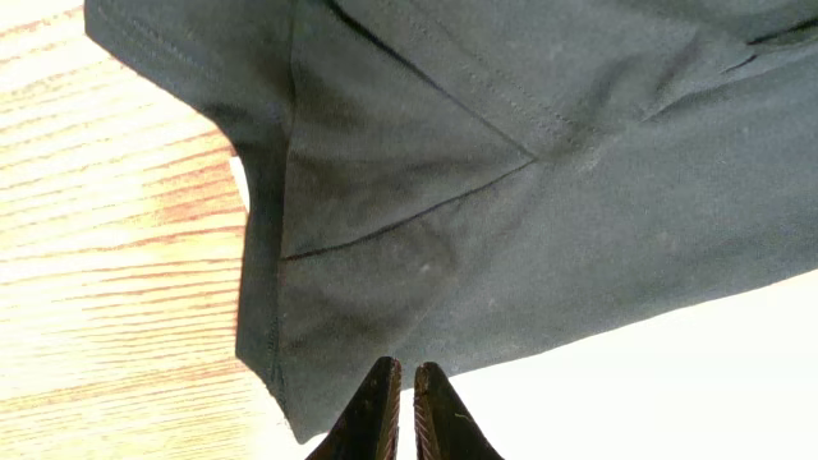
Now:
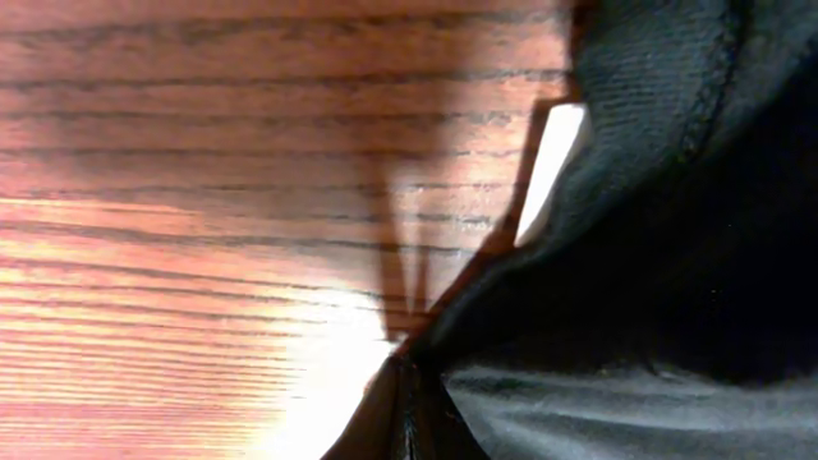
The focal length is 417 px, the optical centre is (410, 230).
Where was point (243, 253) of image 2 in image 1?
[149, 249]
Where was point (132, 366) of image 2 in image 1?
[105, 342]
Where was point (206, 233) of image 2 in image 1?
[132, 241]
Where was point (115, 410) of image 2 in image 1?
[97, 389]
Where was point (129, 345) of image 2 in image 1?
[103, 325]
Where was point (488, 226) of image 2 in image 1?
[245, 211]
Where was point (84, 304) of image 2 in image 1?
[81, 298]
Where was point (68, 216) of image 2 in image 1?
[75, 245]
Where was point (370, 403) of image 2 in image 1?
on the gripper
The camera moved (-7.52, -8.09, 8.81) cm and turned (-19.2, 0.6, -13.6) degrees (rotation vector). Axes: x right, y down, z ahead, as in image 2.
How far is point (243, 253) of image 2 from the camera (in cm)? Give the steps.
In image 1: (149, 249)
Lens distortion: small
Corrected for the turn = (149, 249) rotated by (19.2, -0.6, 13.6) degrees = (145, 38)
Disparity in y = 38 - 253 = -215 px
Pixels from centre = 38 - 230 = -192 px
Depth = (focal length * move down - pixels from centre * move ahead) / disparity = (417 * (-8.09) - (-192) * 8.81) / (-215) = (-3373.53 - (-1691.52)) / (-215) = -1682.01 / (-215) = 7.8 cm
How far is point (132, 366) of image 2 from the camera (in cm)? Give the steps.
In image 1: (105, 342)
Lens distortion: small
Corrected for the turn = (105, 342) rotated by (19.2, -0.6, 13.6) degrees = (98, 126)
Disparity in y = 126 - 366 = -240 px
Pixels from centre = 126 - 230 = -104 px
Depth = (focal length * move down - pixels from centre * move ahead) / disparity = (417 * (-8.09) - (-104) * 8.81) / (-240) = (-3373.53 - (-916.24)) / (-240) = -2457.29 / (-240) = 10.2 cm
